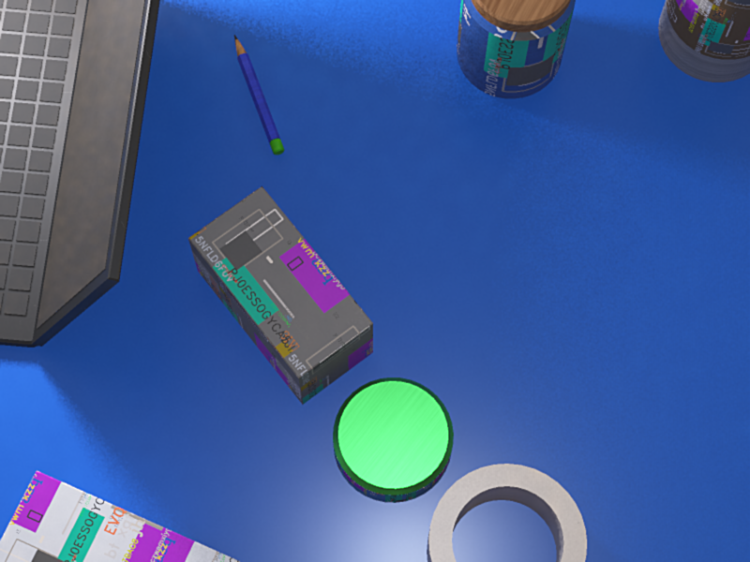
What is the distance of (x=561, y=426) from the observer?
48.54 inches

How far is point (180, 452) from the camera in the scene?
48.27 inches

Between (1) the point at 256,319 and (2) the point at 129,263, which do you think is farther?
(2) the point at 129,263

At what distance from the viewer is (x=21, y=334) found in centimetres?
124.2

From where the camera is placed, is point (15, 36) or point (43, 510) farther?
point (15, 36)

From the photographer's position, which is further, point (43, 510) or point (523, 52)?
point (523, 52)

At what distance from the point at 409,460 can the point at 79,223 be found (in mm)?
282

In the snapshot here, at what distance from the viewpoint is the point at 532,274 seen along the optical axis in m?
1.270

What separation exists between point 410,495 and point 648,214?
28.5 cm

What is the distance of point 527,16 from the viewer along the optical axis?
1.201 metres

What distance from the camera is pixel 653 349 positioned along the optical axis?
125.2 cm

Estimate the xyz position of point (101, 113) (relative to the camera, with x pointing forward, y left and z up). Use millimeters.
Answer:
(1193, 191, 117)

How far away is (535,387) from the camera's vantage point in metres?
1.242

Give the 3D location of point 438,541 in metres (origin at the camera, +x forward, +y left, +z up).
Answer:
(1.158, -0.043, -0.177)

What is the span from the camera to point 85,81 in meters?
1.265

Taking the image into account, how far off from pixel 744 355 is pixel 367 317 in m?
0.286

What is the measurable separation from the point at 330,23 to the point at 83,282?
0.329m
